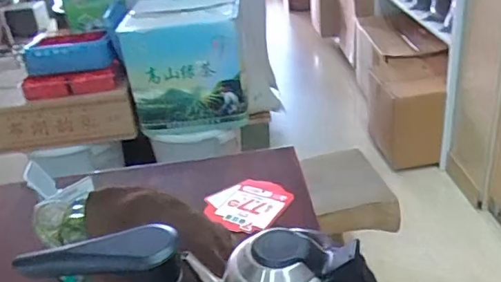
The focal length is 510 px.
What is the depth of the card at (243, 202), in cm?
101.7
